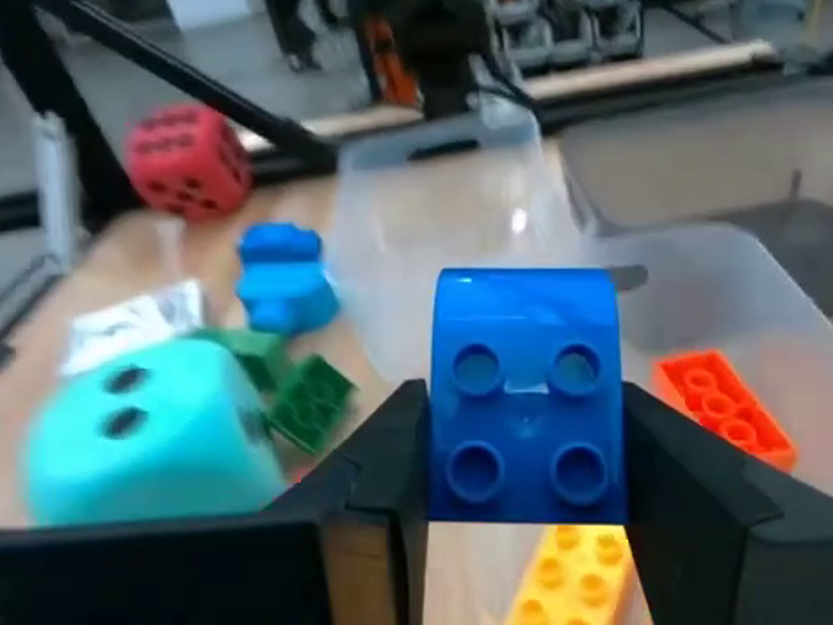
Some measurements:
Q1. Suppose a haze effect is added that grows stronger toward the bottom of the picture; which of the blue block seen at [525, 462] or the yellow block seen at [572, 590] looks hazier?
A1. The yellow block

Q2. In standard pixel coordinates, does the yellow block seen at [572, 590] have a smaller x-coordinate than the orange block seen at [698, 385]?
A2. Yes

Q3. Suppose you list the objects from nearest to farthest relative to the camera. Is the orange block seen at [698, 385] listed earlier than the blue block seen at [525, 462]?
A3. No

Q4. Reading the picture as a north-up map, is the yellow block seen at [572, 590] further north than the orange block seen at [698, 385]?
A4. No

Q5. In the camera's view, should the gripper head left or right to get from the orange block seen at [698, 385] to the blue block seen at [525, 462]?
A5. Left

